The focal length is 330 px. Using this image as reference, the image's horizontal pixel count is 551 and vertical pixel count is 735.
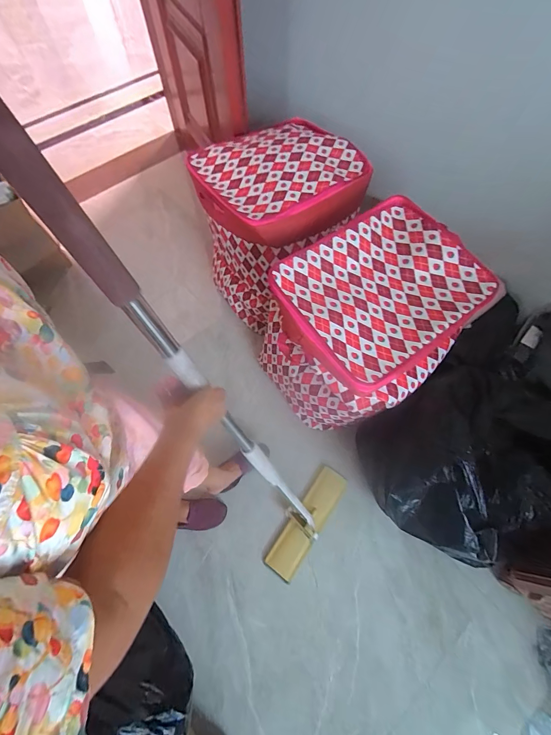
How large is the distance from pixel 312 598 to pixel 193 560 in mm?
381

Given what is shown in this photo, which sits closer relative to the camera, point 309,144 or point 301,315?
point 301,315

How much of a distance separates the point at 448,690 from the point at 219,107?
205.1 centimetres

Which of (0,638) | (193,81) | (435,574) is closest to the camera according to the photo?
(0,638)

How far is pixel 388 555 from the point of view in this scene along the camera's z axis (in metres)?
1.00

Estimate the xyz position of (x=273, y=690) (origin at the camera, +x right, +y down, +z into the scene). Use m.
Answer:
(-0.005, 0.870, 0.877)

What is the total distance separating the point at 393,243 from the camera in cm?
90.5

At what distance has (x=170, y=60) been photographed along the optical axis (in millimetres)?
1516

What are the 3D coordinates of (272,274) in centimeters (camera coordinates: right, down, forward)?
(-0.7, -23.0, 80.6)

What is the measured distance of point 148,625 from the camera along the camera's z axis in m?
0.56

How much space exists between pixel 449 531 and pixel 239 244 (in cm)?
98.9

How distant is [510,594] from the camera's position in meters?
0.97

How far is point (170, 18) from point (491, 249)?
1414 millimetres

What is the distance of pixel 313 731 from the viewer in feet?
2.77

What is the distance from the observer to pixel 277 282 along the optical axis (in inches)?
31.53

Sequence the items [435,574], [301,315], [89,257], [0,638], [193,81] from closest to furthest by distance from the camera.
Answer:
[0,638] < [89,257] < [301,315] < [435,574] < [193,81]

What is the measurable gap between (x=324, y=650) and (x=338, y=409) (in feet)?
2.22

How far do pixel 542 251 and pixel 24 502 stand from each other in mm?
1329

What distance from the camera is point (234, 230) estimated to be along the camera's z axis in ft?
3.24

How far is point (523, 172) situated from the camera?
0.78m

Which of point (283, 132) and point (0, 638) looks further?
point (283, 132)

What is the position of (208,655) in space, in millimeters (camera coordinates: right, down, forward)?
(-187, 806, 913)
